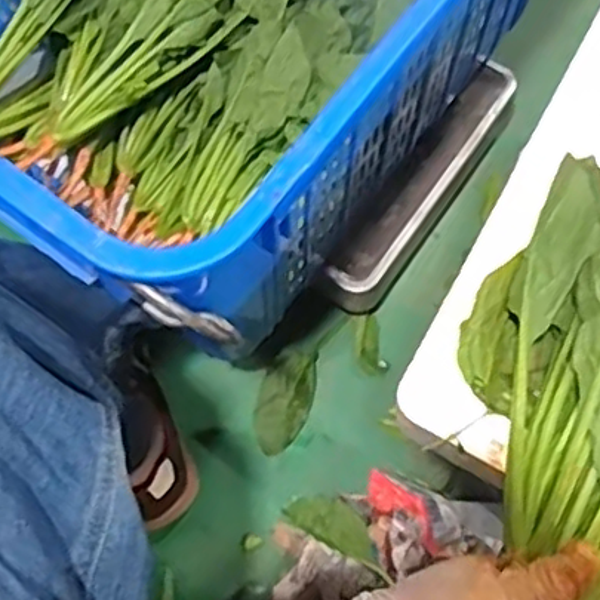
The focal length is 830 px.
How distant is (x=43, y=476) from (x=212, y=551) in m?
0.419

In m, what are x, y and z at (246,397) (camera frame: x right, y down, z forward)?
(-0.050, 0.092, 0.830)

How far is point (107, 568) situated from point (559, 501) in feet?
0.734

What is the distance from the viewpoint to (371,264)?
77.7 centimetres

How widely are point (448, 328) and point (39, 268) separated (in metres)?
0.244

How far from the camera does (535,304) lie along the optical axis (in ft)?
1.447

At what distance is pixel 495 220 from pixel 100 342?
0.980 feet

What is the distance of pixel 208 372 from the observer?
0.840 m

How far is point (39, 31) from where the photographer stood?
0.742 m

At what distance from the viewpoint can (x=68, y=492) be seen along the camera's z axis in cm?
40.4

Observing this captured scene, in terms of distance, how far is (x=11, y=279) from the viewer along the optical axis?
489 millimetres

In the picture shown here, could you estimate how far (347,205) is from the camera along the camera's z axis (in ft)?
2.297

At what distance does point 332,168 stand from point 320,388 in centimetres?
29.3

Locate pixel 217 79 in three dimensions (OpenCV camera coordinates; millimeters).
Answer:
(-70, -190, 698)

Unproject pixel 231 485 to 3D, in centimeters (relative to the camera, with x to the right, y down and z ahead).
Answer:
(-6.2, 16.9, 80.5)

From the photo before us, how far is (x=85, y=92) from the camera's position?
2.368 ft

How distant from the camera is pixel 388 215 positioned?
80.6cm

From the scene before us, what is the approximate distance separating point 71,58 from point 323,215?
0.939 feet
